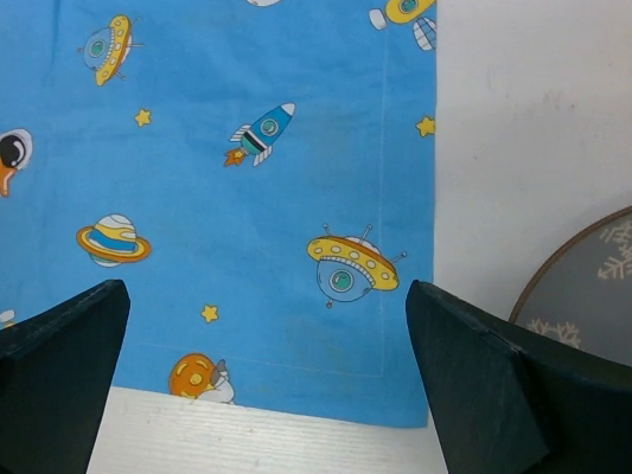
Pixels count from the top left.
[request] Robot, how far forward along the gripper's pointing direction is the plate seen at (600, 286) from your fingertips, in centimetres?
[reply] 5 cm
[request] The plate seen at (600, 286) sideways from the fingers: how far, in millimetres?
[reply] 173 mm right
